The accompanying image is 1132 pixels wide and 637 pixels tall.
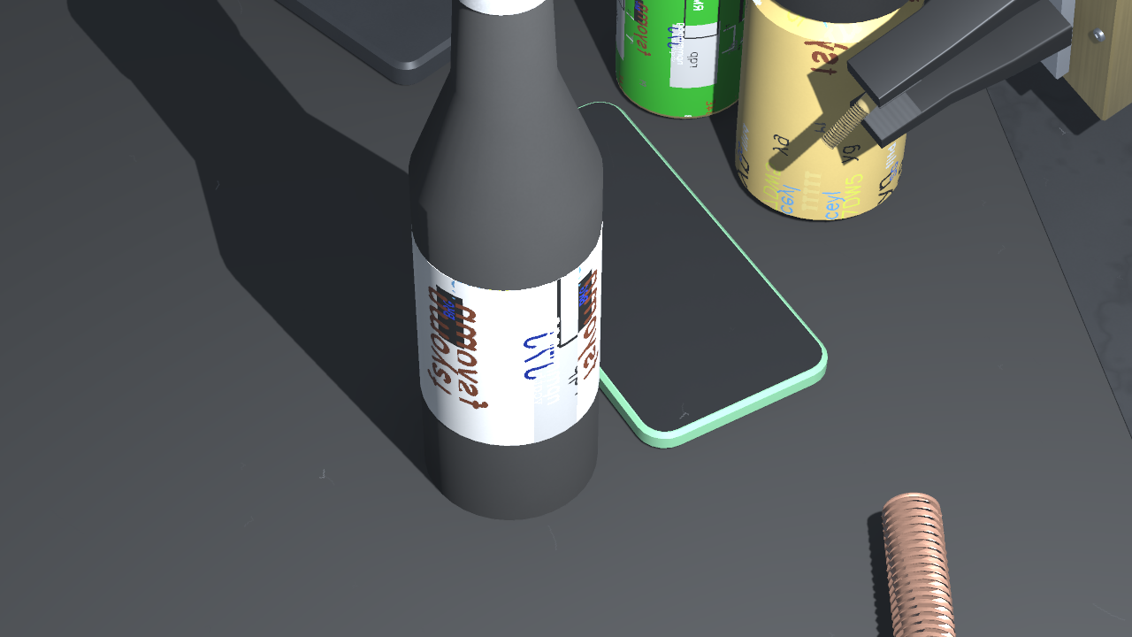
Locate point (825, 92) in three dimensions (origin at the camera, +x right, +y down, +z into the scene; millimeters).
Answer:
(92, -80, 942)

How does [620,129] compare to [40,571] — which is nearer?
[40,571]

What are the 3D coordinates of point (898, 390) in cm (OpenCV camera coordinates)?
(11.8, 2.5, 94.2)

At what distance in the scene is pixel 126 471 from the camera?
3.007ft

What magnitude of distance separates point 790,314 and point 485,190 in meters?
0.196

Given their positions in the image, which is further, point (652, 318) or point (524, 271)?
point (652, 318)

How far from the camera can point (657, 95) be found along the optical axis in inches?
40.26

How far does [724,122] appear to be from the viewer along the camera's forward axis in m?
1.033

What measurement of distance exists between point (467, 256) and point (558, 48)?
26.8cm

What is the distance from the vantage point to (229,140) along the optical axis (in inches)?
40.38

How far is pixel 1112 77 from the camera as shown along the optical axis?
93.3cm

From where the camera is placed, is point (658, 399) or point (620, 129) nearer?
point (658, 399)

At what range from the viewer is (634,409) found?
92.5cm

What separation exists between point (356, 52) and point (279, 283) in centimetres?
12.2

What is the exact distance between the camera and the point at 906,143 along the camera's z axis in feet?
3.365

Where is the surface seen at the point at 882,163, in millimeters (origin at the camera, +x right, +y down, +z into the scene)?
(116, -57, 978)

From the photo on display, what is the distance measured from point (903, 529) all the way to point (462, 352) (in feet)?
0.511

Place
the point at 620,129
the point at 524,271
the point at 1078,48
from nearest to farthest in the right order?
the point at 524,271, the point at 1078,48, the point at 620,129

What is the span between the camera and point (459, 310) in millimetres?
830

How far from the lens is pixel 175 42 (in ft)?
3.486

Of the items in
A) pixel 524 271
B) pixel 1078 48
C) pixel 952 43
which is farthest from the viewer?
pixel 1078 48

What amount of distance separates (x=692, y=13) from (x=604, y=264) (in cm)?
10.0

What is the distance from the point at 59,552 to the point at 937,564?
292 millimetres
